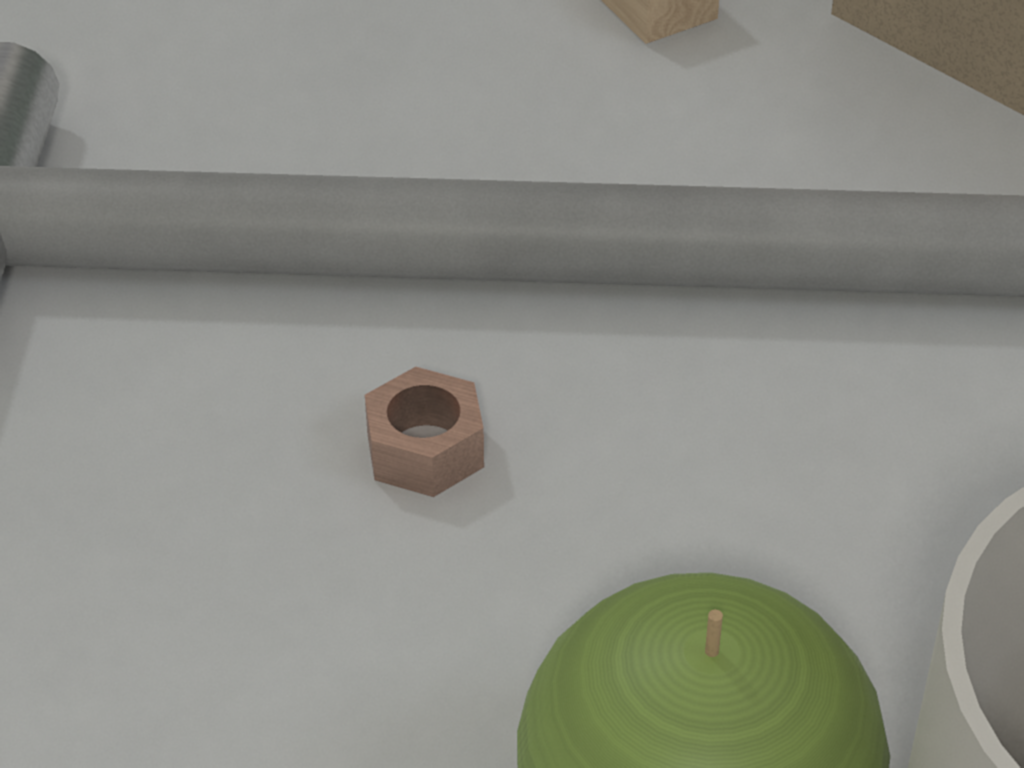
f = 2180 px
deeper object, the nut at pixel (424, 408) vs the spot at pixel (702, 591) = the nut at pixel (424, 408)
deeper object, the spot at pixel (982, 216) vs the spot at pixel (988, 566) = the spot at pixel (982, 216)
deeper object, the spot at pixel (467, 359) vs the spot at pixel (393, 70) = the spot at pixel (393, 70)
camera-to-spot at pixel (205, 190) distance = 537 millimetres
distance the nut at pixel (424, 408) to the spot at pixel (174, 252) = 78 millimetres
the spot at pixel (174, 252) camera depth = 539 millimetres
